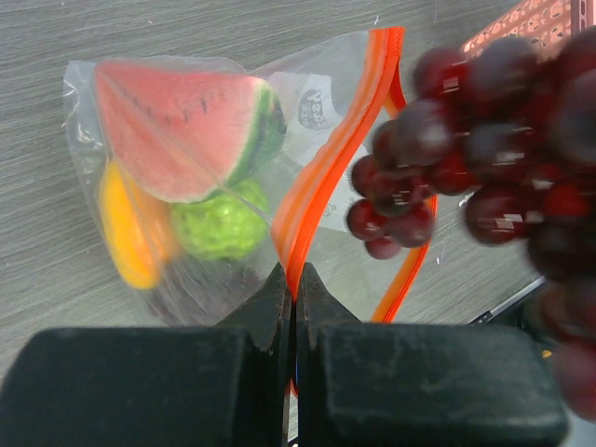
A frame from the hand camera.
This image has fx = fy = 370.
Q: Looking at this photo, is point (330, 318) farther from the camera than point (96, 104)? True or false?
A: False
Q: Estimate how far from the lens point (90, 145) is. Use cm.
A: 31.1cm
Q: Please estimate how far point (64, 245) lies from point (330, 318). Use cm.
A: 30.2cm
